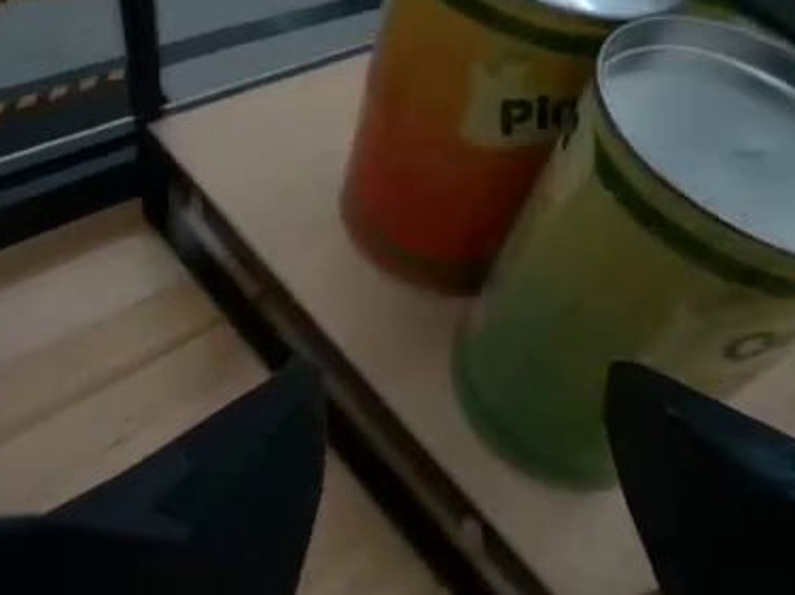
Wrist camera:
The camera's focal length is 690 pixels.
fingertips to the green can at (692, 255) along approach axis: 15mm.
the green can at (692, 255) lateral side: Right.
